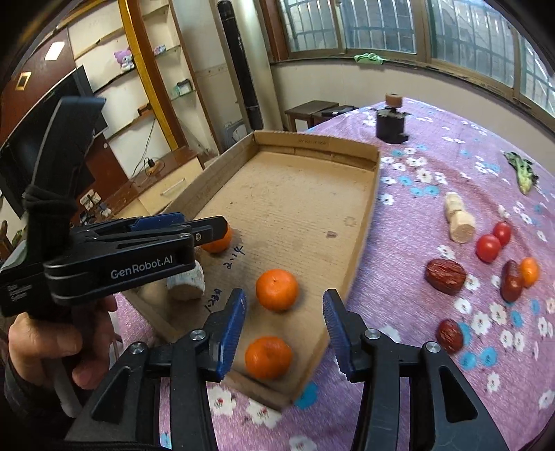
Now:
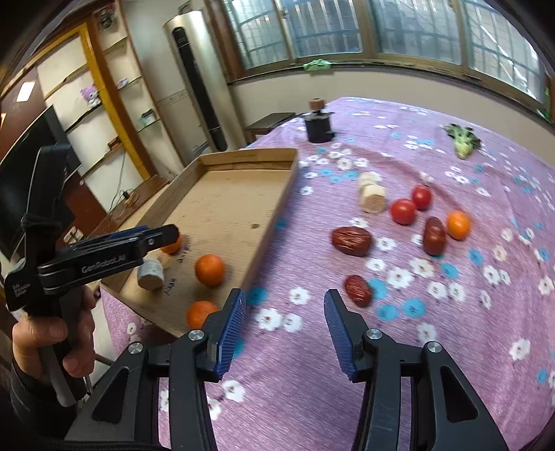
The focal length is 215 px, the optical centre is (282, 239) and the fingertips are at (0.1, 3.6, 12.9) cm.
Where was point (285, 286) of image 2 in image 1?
[373, 322]
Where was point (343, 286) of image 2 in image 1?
[435, 329]
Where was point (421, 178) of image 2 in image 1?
[499, 212]
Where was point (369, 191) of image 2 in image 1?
[461, 219]
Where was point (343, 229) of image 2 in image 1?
[442, 262]
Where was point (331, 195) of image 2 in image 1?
[415, 212]
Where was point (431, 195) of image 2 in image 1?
[510, 234]
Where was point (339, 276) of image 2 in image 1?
[429, 316]
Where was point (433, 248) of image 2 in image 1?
[511, 295]
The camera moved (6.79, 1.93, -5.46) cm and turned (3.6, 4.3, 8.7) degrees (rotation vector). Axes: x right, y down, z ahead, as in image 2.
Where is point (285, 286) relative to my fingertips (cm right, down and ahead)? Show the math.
In image 1: (373, 322)
Lens distortion: too large to triangulate
Depth: about 20.7 cm
Right of the camera = (x - centre x) * depth / focal length = (285 - 282) * 20.7 / 215 = 0.3 cm
Down from the camera = (y - centre y) * depth / focal length = (286 - 239) * 20.7 / 215 = 4.5 cm
From the fingertips = (right, down, depth) - fingertips = (0.3, 4.5, 20.7) - (0.1, 3.6, 12.9) = (0.2, 0.9, 7.8) cm
Between the fingers? no
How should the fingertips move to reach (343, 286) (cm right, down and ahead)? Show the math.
In image 1: (435, 329)
Lens distortion: too large to triangulate
Depth: about 18.4 cm
Right of the camera: about 5.4 cm
Down from the camera: about 4.2 cm
From the fingertips = (right, down, depth) - fingertips = (5.4, 4.2, 18.4) - (0.1, 3.6, 12.9) = (5.3, 0.6, 5.5) cm
Between the fingers? no
